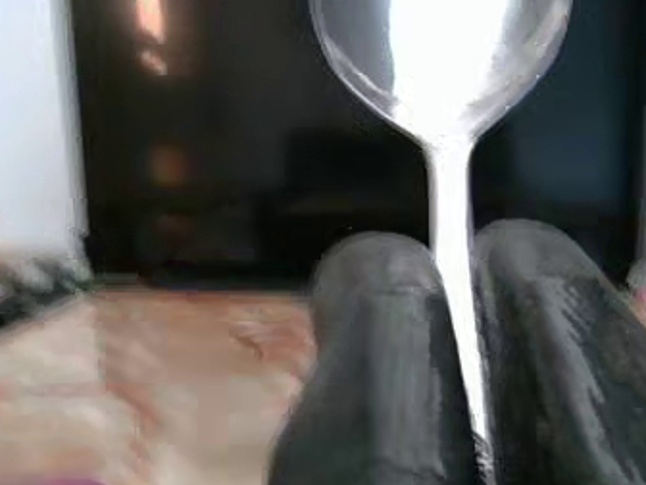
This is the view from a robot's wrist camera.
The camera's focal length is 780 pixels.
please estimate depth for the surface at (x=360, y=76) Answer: 12.0 cm
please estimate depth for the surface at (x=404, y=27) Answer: 11.8 cm
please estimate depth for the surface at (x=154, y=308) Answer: 96.6 cm
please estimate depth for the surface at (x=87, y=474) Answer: 54.5 cm
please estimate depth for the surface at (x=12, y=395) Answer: 69.9 cm
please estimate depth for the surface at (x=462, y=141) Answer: 11.6 cm
